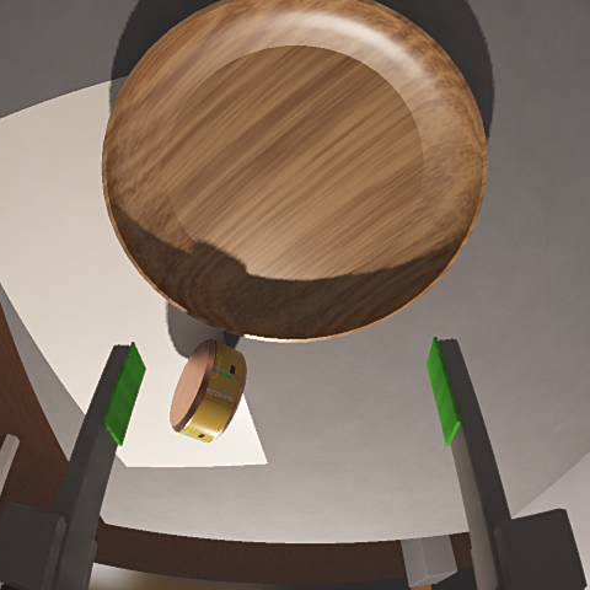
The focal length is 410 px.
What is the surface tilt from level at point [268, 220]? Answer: 0°
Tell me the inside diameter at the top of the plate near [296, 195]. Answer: 0.239 m
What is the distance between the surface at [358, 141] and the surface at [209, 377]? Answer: 0.197 m
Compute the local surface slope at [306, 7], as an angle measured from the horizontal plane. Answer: 40°
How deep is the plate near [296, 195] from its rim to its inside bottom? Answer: 0.029 m
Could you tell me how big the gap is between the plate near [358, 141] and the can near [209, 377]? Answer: 0.019 m
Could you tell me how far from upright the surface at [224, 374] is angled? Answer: 16°
